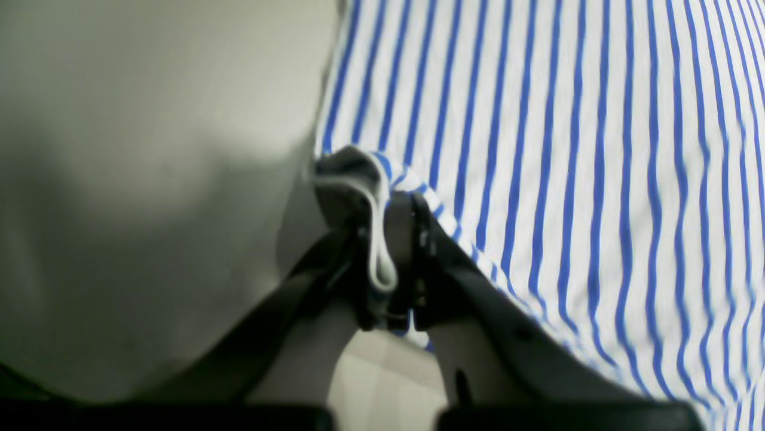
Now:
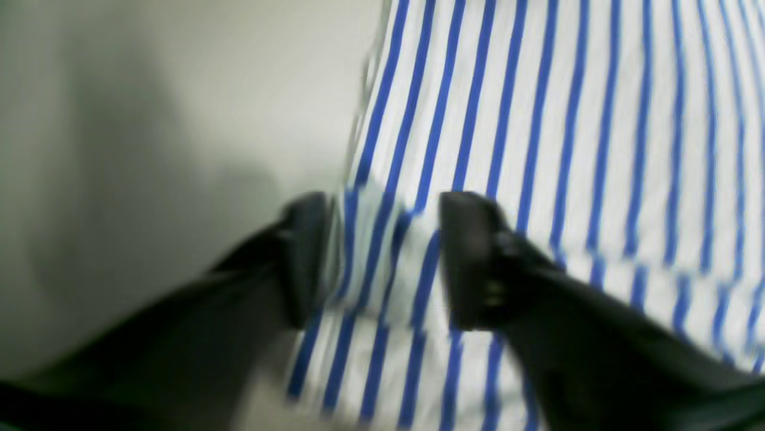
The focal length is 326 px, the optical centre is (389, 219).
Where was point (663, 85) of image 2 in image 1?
out of view
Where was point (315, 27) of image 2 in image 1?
out of view
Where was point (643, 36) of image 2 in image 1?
out of view
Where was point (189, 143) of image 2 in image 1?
out of view
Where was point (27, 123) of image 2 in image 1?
out of view
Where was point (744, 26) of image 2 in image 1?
out of view
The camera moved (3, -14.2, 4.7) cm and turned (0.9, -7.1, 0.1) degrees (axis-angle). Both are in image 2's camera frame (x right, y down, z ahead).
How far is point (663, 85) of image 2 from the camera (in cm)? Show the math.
Same point in image 1: out of view, so can't triangulate
Depth ≈ 16.9 cm
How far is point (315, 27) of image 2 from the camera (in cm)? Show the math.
Same point in image 1: out of view, so can't triangulate
Depth ≈ 19.3 cm
